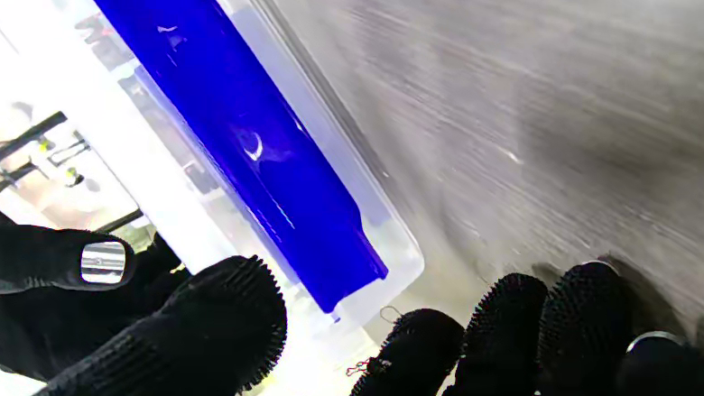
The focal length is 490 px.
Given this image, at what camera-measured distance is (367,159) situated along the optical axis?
0.18m

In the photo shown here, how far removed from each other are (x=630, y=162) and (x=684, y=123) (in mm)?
13

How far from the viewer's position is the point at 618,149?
0.239 ft

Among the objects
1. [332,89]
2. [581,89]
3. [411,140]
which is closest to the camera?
[581,89]

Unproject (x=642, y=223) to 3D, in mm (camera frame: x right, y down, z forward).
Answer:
(48, 4, 77)

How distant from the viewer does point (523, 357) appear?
9.7 centimetres

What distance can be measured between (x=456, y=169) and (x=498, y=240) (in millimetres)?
23

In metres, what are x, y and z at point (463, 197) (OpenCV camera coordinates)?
(0.031, 0.000, 0.134)

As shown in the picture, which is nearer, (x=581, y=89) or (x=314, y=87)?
(x=581, y=89)

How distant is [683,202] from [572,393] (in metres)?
0.04

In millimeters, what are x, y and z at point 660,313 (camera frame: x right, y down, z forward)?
(56, 21, 83)

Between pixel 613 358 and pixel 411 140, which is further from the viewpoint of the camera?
pixel 411 140

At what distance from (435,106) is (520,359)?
2.37 inches

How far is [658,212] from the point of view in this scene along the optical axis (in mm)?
72

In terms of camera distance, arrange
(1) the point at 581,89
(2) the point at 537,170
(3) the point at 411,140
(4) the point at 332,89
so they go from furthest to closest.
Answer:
(4) the point at 332,89, (3) the point at 411,140, (2) the point at 537,170, (1) the point at 581,89

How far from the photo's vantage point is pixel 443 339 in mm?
113

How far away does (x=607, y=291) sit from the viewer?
0.09m

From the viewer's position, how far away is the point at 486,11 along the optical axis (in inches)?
3.26

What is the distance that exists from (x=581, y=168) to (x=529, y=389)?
1.76 inches

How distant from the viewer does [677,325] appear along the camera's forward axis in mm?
81

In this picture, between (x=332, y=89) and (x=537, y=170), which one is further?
(x=332, y=89)

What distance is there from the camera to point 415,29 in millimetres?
106
